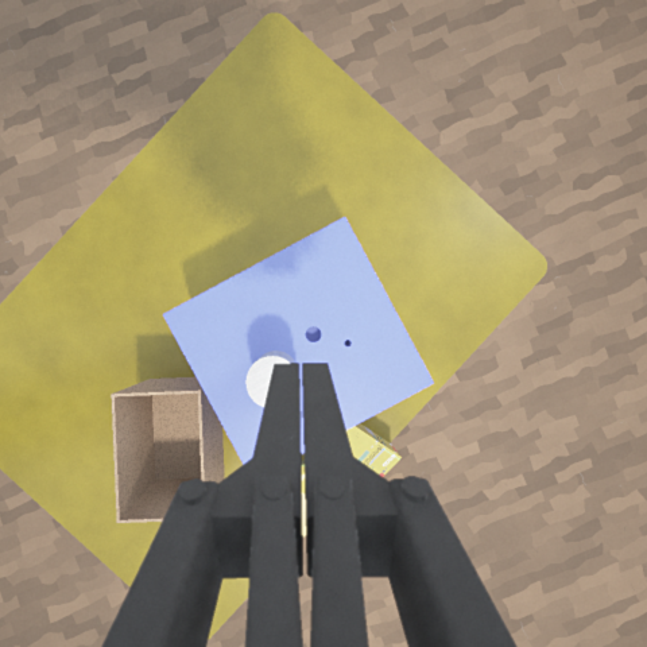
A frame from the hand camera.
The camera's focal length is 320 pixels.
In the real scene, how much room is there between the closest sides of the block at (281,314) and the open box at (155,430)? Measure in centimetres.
0.5 centimeters
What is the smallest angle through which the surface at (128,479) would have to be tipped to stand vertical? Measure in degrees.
0°
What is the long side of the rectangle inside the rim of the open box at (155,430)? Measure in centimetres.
8.0 centimeters
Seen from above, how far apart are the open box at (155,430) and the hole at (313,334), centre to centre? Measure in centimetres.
12.8 centimeters
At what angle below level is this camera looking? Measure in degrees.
85°
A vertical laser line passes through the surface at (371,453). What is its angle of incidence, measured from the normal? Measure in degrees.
19°
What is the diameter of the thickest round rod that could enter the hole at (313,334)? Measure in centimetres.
1.0 centimeters
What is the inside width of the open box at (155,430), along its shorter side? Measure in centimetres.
5.4 centimeters
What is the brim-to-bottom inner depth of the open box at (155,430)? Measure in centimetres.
5.4 centimeters
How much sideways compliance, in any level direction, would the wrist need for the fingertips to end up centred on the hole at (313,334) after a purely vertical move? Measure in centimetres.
1.7 centimeters
